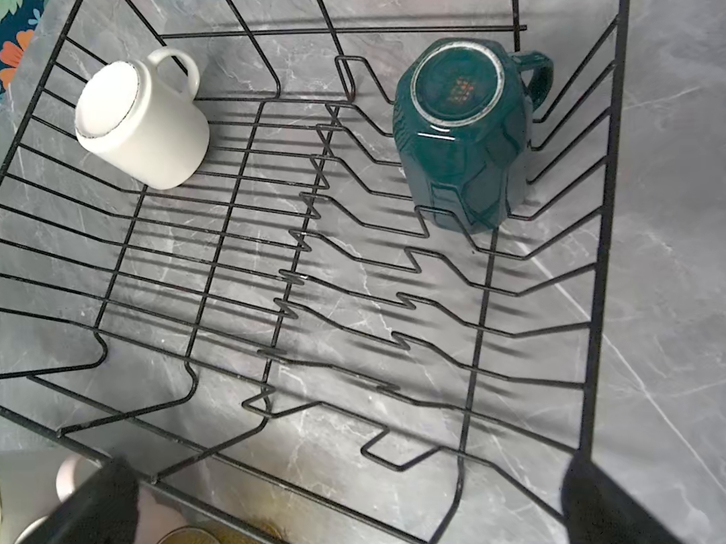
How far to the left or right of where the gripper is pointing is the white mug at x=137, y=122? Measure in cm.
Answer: Approximately 16.0 cm left.
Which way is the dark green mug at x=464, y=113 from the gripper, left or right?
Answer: From what I can see, right.
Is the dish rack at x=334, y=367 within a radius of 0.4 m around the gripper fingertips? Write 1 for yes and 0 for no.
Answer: 1
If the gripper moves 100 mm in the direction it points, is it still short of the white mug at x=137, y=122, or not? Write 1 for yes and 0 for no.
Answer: 1
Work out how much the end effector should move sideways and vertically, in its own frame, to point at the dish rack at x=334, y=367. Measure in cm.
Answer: The gripper should go 0.2 cm left and 15.1 cm down.
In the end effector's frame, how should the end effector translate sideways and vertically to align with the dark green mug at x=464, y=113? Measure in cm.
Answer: Go 6.2 cm right and 3.4 cm up.
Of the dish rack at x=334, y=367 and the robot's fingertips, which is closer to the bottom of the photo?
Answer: The robot's fingertips are closer to the bottom edge than the dish rack at x=334, y=367.
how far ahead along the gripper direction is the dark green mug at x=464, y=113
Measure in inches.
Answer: Something like 6.3 in.
